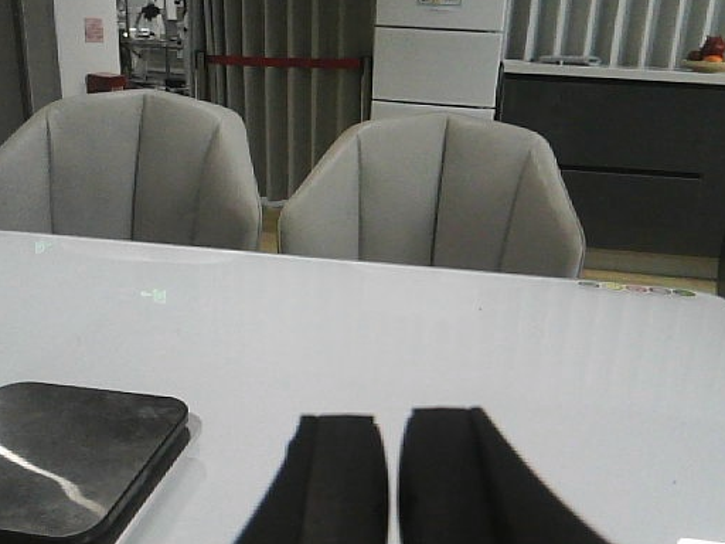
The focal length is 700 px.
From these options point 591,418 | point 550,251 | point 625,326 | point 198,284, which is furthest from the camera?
point 550,251

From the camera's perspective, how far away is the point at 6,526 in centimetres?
35.5

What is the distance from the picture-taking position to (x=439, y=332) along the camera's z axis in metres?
0.71

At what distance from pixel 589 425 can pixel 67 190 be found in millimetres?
985

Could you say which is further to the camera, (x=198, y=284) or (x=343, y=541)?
(x=198, y=284)

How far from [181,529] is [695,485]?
343 millimetres

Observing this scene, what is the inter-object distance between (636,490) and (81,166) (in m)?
1.05

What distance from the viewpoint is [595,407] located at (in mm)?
579

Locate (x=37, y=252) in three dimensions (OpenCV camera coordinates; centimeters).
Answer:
(-40.6, -2.4, 88.7)

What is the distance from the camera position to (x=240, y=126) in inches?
48.03

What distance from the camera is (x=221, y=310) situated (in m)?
0.73

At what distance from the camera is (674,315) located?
0.79 m

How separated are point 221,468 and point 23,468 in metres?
0.12

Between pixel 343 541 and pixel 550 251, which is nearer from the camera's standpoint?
pixel 343 541

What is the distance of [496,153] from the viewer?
1140 millimetres

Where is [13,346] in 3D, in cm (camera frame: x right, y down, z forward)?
(-31.1, 6.6, 63.3)

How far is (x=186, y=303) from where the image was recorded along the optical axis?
29.40 inches

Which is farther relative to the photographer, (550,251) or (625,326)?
(550,251)

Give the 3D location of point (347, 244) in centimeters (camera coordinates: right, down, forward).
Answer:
(-2.5, -4.6, 116.4)

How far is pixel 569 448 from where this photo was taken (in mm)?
517

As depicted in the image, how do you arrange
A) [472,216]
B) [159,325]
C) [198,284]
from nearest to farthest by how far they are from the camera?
[159,325] → [198,284] → [472,216]

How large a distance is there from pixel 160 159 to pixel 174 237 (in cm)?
13.7

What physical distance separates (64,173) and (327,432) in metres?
1.21
